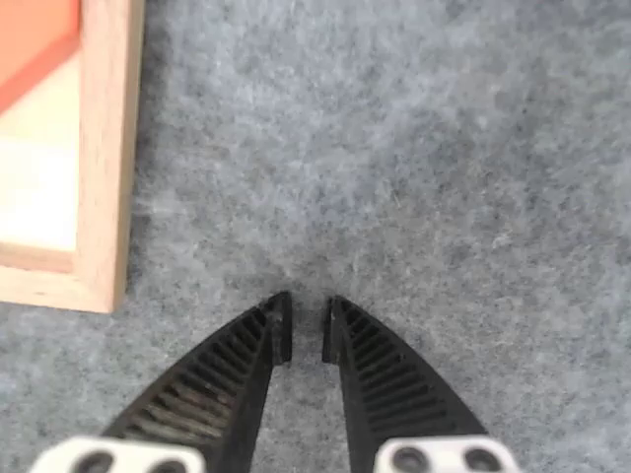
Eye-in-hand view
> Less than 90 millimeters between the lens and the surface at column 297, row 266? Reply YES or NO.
NO
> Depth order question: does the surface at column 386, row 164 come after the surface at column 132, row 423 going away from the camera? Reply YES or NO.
YES
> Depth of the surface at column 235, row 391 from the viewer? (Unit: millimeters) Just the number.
86
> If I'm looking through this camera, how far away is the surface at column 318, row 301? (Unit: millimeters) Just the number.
119
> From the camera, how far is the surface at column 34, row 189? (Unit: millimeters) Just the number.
105
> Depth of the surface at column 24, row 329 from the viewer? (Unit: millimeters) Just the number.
117
